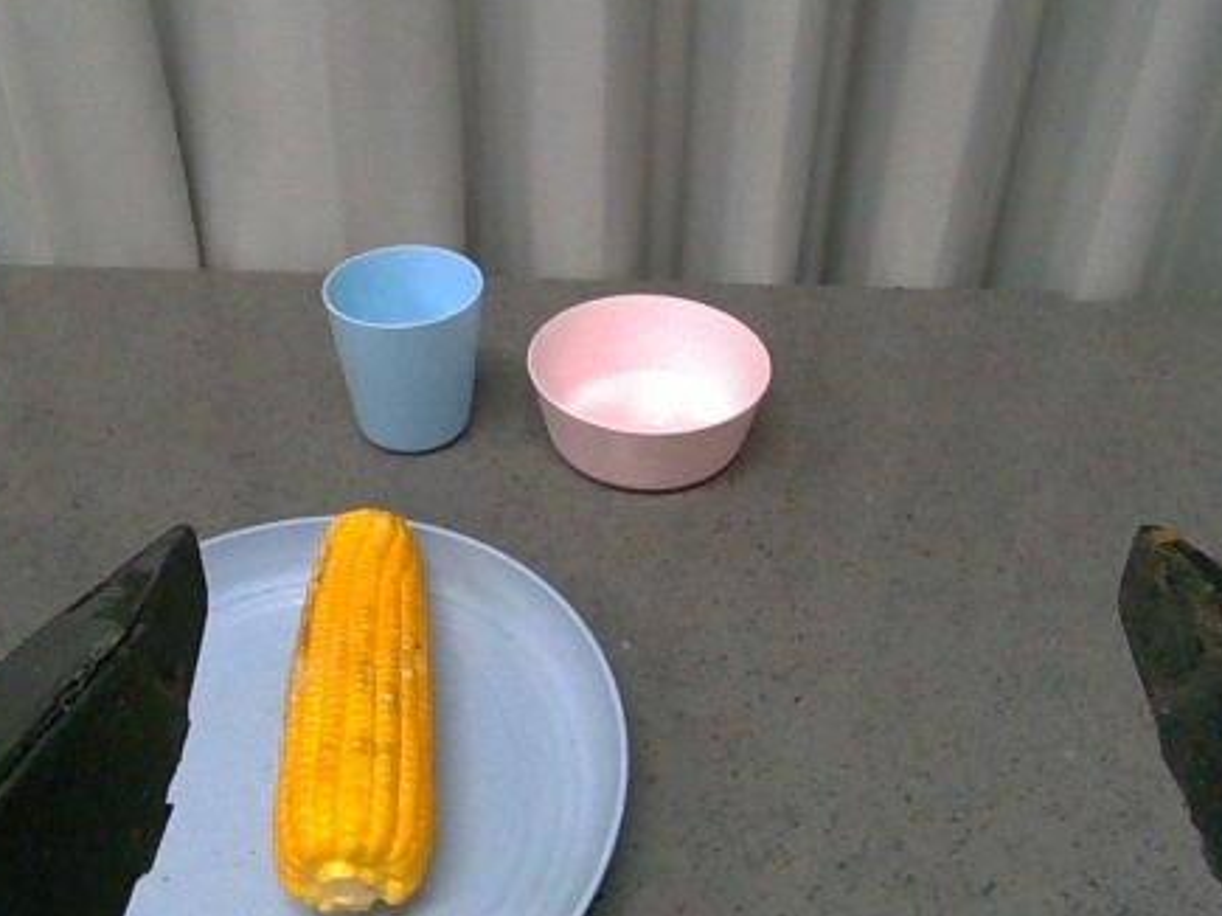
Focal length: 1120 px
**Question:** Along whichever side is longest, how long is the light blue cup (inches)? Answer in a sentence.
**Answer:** I'd put the light blue cup at 4.2 inches.

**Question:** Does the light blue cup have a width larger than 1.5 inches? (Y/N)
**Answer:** Y

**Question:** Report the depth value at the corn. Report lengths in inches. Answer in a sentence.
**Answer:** It's roughly 13.8 inches from the lens.

